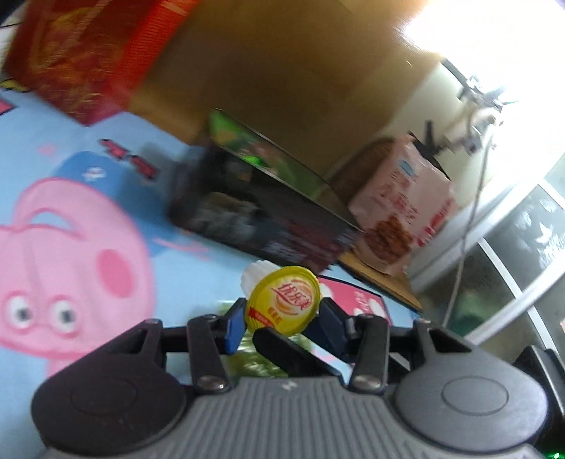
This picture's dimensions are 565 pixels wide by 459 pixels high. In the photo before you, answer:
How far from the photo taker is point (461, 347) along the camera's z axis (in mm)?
66

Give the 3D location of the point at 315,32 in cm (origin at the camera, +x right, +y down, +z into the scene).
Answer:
(3.7, -29.4, 28.1)

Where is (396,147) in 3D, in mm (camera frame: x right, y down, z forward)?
(187, -166, 413)

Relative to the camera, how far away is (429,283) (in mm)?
675

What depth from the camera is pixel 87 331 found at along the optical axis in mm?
111

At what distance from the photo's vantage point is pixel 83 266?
0.132 m

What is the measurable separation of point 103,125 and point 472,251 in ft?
2.751

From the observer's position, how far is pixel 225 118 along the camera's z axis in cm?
27.6

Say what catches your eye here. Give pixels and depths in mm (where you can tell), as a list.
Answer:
- red carton (81,60)
- cartoon-pig play mat (71,247): 132 mm
- small yellow-lidded jelly cup (284,304): 137 mm
- dark snack box (261,219): 241 mm
- pink snack bag (403,212): 444 mm

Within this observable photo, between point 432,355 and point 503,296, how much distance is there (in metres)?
0.662

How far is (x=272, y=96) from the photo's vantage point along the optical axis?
34.8 centimetres

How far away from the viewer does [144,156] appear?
252mm

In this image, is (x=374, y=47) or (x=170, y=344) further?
(x=374, y=47)

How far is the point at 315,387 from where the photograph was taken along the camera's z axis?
0.192 feet

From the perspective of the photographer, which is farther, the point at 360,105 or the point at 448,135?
the point at 448,135

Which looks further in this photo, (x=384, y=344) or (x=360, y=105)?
(x=360, y=105)

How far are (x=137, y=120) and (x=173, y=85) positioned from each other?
0.073 metres

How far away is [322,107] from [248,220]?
0.247 meters
